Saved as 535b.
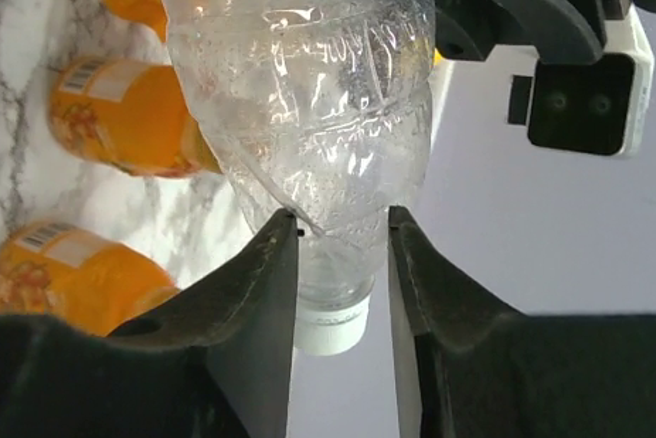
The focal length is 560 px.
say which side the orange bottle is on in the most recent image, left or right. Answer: left
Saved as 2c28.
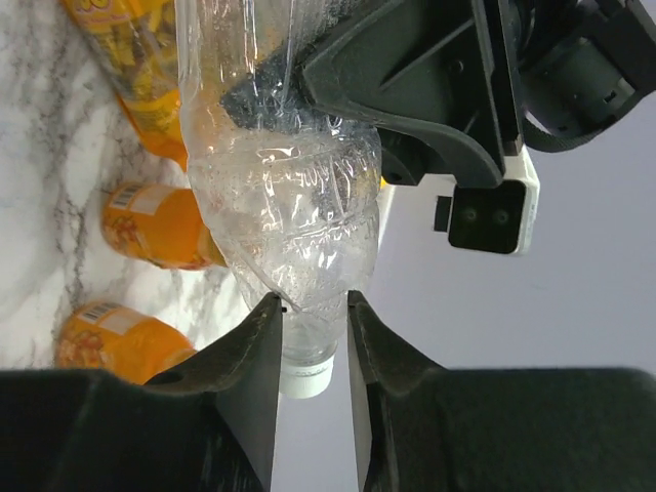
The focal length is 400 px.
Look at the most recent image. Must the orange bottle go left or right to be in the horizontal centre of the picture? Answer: right
